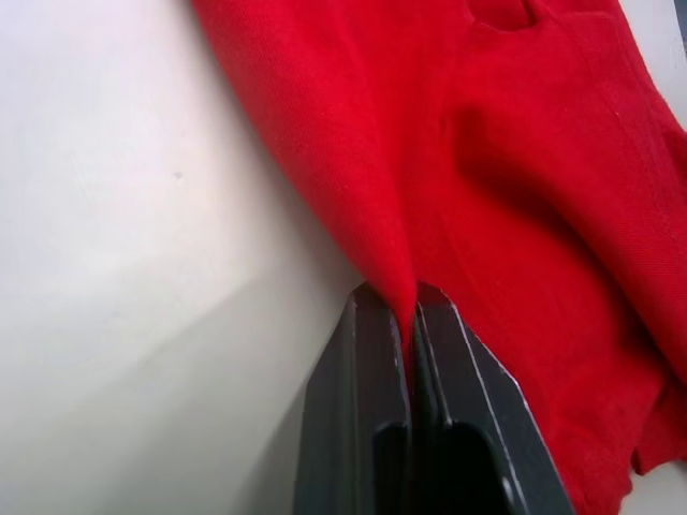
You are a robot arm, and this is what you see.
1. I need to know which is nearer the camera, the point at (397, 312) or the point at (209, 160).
The point at (397, 312)
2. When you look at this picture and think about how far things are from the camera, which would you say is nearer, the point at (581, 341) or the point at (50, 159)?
The point at (50, 159)
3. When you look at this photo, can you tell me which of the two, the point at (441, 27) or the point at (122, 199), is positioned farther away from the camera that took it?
The point at (441, 27)
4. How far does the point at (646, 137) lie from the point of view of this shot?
About 149 millimetres
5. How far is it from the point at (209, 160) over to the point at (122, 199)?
About 20 millimetres
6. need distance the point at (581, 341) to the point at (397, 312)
About 72 millimetres
